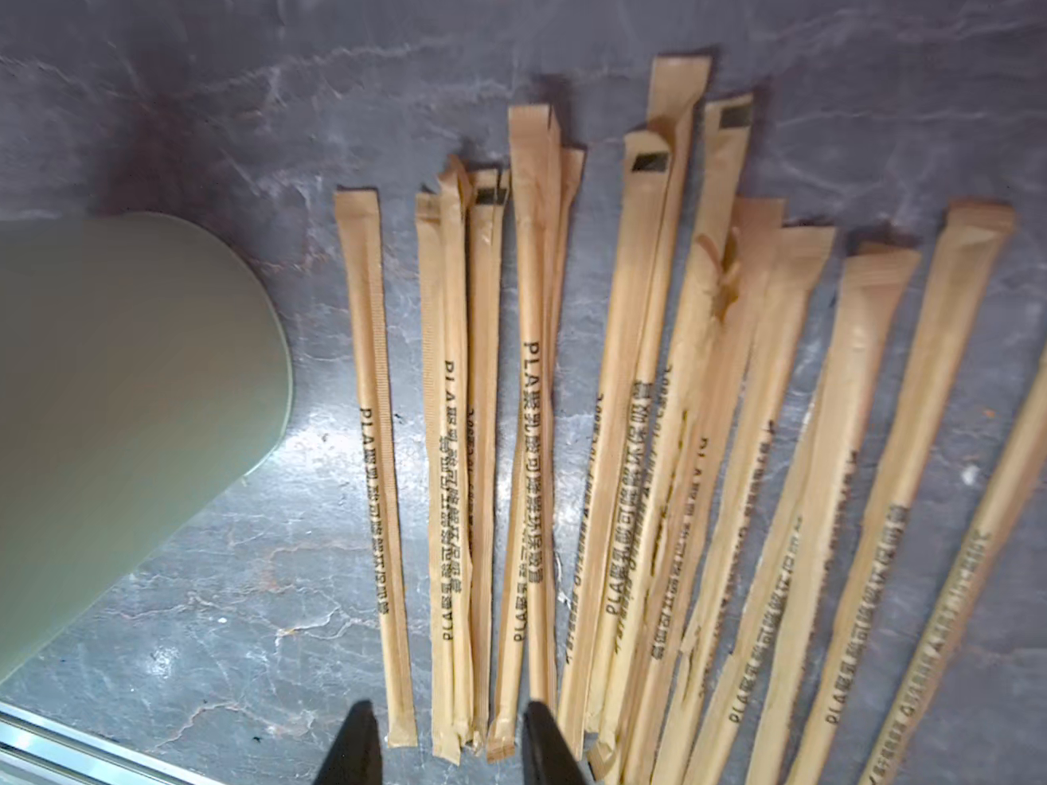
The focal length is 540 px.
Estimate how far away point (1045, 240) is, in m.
0.15
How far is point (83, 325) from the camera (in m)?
0.13
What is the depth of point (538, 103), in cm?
16.3
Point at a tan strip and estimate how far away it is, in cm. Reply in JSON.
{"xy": [355, 201], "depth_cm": 18.3}
